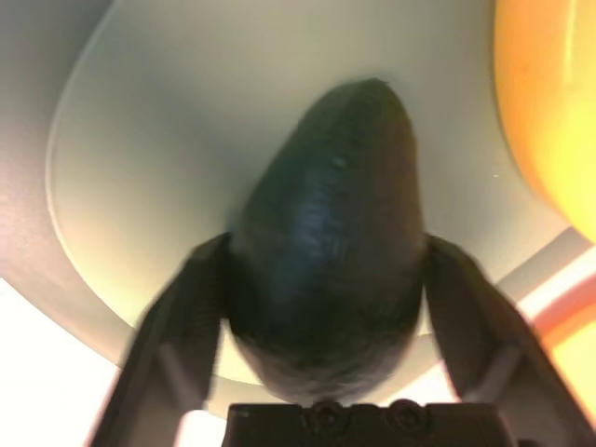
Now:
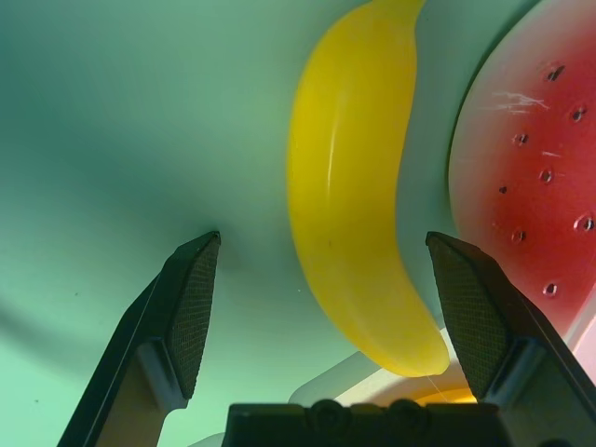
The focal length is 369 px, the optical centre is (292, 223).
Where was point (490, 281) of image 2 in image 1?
on the gripper
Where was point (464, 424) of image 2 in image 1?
on the gripper
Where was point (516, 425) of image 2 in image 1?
on the gripper
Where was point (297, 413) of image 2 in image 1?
on the gripper
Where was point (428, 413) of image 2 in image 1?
on the gripper
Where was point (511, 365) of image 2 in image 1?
on the gripper
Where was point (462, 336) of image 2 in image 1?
on the gripper
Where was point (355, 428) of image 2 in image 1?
on the gripper
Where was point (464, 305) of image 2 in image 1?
on the gripper
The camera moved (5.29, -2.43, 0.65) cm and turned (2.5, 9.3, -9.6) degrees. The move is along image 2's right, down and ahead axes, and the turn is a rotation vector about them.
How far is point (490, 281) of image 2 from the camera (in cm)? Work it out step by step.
In image 1: it moves with the camera, so can't triangulate
Depth: about 9.2 cm
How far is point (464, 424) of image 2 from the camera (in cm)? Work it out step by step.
In image 1: it moves with the camera, so can't triangulate
Depth: about 6.0 cm
